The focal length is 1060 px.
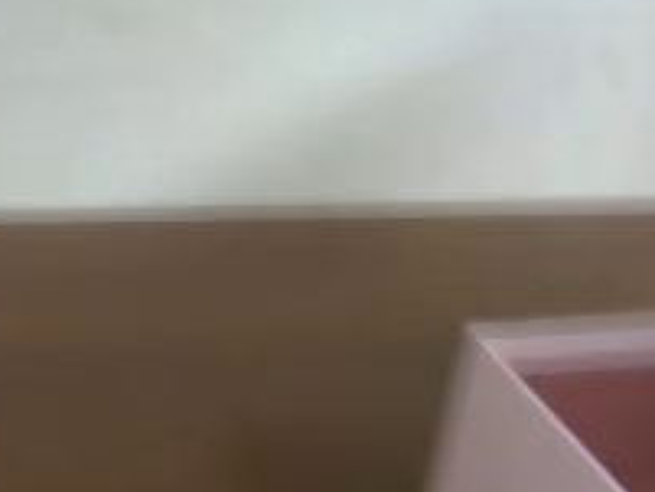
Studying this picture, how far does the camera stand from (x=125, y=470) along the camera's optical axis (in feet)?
1.33

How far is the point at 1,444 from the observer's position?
1.332 feet

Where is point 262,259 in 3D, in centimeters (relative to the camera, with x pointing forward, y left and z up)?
(60.0, 3.9, -0.8)

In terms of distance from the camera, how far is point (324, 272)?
59.3 cm

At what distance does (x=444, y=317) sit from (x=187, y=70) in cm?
20.2

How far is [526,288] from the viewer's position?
0.61 m

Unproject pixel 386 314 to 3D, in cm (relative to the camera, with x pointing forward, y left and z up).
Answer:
(55.8, -2.7, -3.6)

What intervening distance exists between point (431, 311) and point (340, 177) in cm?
13.9

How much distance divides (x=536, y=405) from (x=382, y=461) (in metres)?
0.13

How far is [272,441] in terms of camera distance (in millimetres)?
439

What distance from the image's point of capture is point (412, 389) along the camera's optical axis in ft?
1.62

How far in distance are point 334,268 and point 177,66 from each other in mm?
146

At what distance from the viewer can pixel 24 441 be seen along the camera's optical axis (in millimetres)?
411

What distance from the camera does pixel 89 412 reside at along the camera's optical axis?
0.44m

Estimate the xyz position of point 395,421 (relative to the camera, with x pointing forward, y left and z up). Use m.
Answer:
(0.466, -0.027, -0.076)

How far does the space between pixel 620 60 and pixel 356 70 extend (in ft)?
0.55

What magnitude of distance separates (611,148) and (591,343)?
0.38m

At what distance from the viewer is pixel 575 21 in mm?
677
